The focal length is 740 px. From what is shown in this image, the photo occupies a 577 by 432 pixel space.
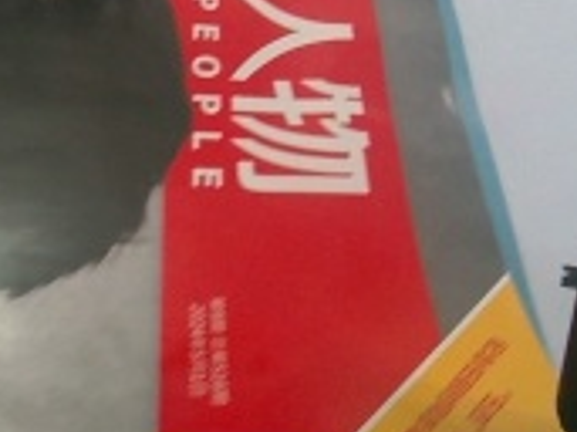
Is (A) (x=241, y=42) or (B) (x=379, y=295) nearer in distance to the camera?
(B) (x=379, y=295)

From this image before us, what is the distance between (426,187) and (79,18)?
0.085 m

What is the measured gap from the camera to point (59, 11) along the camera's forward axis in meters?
0.163

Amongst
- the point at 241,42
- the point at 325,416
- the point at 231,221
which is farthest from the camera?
the point at 241,42

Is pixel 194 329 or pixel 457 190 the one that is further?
pixel 457 190

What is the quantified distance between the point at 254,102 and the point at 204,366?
61mm

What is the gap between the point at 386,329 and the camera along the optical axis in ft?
0.442

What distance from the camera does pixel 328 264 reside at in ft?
0.465

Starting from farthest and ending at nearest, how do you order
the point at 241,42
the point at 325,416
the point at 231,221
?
the point at 241,42
the point at 231,221
the point at 325,416

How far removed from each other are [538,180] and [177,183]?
0.258 ft

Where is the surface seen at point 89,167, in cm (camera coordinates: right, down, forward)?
(-4.0, -1.0, 14.5)

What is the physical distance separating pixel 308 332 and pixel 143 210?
0.040 meters

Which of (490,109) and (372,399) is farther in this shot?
(490,109)

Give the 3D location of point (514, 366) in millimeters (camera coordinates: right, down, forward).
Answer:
(36, 25, 129)

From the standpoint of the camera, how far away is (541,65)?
0.187 metres

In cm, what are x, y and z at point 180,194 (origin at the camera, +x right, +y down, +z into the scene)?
(-2.2, -0.4, 14.5)

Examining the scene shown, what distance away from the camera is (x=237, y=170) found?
15.0 centimetres

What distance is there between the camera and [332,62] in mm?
170

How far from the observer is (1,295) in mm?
129

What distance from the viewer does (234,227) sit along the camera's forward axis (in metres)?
0.143

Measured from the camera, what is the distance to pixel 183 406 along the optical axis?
0.397ft

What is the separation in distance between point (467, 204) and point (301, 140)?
35 mm

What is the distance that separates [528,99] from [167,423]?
0.114 metres
